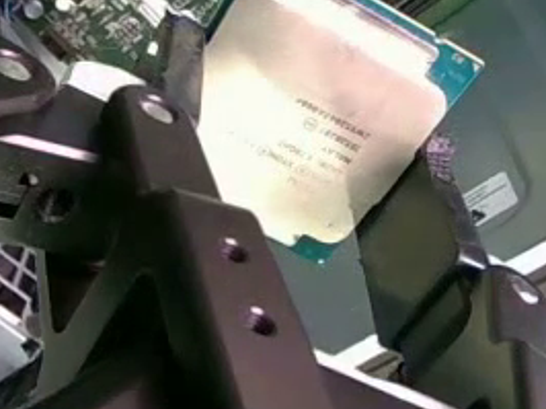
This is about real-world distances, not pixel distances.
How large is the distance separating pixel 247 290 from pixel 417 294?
0.060 metres

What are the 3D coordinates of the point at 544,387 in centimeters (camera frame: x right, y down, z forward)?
(3.2, 2.1, 9.7)

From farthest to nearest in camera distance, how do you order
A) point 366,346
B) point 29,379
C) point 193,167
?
point 29,379 → point 366,346 → point 193,167

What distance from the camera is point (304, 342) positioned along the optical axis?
0.262 ft

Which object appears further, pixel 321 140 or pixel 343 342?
pixel 343 342

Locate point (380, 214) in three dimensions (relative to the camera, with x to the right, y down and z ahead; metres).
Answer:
(0.020, 0.002, 0.154)

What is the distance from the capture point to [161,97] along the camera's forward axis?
0.379 ft

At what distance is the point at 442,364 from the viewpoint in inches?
4.65

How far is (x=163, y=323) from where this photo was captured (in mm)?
83

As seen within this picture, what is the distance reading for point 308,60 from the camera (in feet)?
0.451

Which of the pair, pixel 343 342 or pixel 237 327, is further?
pixel 343 342

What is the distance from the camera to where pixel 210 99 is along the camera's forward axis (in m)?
0.141

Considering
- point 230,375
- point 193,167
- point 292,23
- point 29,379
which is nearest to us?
point 230,375

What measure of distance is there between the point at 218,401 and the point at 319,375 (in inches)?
0.47

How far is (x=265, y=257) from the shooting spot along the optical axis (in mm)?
89

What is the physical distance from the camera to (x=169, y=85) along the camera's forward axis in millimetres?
126

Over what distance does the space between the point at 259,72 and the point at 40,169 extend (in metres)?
0.049

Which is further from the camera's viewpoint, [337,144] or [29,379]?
[29,379]

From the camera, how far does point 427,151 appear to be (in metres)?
0.148

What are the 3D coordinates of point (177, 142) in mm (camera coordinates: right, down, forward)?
(-13, -8, 107)

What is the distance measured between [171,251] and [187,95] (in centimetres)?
4.7

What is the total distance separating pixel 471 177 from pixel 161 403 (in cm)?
20.0

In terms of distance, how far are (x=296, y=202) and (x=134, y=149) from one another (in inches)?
2.27
